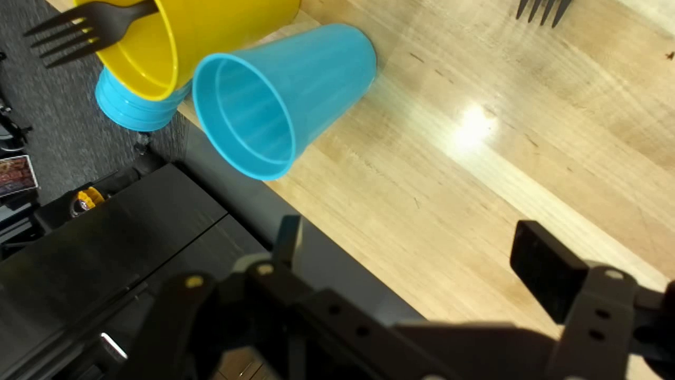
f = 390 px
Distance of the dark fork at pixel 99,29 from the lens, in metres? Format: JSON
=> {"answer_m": 0.235}
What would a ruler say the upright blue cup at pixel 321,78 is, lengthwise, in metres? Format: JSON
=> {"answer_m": 0.121}
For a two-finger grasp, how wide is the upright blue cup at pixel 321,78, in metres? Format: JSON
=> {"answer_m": 0.064}
